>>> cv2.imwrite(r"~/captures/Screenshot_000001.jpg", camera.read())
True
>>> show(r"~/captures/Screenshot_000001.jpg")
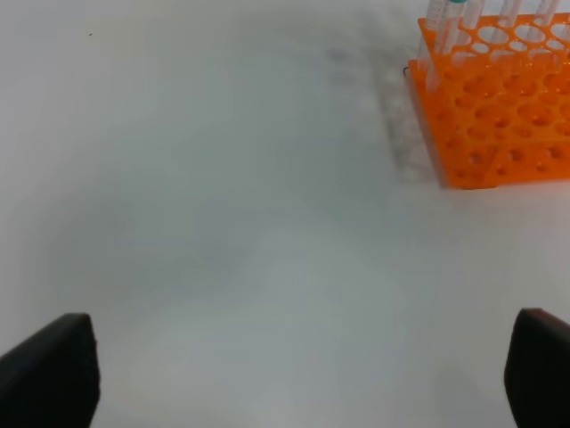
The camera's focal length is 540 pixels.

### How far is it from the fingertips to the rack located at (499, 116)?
approx 31.4 centimeters

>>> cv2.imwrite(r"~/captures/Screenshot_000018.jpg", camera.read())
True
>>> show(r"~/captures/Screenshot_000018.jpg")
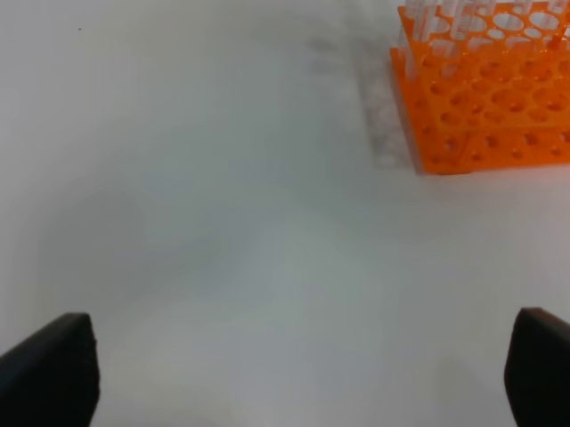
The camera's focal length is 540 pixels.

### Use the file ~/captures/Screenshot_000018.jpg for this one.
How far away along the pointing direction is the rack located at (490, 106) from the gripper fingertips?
Approx. 27.9 centimeters.

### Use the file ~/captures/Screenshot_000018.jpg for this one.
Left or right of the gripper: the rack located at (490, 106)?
From what I can see, right.

